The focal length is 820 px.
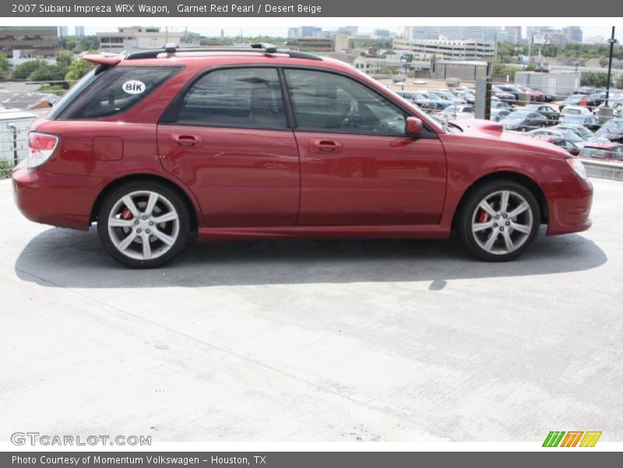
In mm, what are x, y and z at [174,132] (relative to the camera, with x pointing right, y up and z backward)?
(-1000, 734, -5961)

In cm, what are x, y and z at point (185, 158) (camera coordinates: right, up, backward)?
(-91, 55, -594)

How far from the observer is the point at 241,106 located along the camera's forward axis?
611cm

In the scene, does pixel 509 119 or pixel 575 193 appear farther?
pixel 509 119

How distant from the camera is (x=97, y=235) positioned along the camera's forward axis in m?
6.99

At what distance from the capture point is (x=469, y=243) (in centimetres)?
634

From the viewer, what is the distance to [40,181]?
5957mm

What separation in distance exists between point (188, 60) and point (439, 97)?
62.7m

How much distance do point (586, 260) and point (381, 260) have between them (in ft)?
5.34

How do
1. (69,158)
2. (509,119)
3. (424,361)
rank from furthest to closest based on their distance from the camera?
(509,119)
(69,158)
(424,361)

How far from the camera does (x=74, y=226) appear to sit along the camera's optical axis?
19.9 ft

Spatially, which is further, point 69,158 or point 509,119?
point 509,119

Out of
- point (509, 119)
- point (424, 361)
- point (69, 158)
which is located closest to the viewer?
point (424, 361)

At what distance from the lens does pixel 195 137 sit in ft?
19.5

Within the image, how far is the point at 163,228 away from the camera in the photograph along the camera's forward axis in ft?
19.9

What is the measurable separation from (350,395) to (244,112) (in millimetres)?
2819

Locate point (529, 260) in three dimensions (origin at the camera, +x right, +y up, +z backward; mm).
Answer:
(1729, -213, -6484)

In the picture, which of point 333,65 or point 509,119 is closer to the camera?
point 333,65

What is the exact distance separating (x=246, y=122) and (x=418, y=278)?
67.5 inches

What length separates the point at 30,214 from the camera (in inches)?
238

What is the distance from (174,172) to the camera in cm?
595

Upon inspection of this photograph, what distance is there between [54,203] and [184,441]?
9.92 feet

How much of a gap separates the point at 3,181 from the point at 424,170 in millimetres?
5226
